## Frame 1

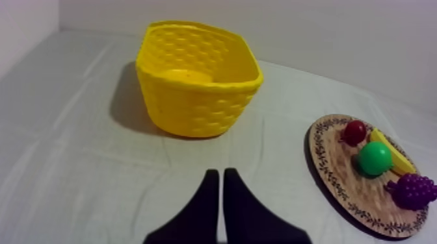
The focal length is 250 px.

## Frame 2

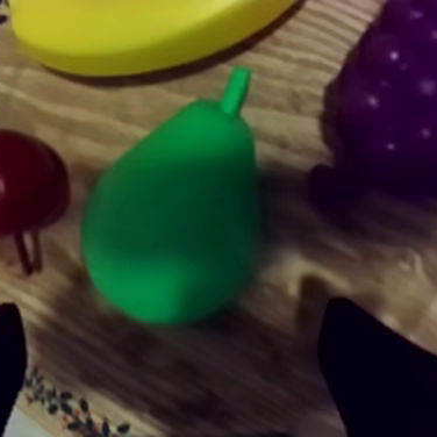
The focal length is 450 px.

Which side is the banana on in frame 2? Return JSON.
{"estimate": "left"}

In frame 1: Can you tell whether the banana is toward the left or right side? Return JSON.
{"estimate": "right"}

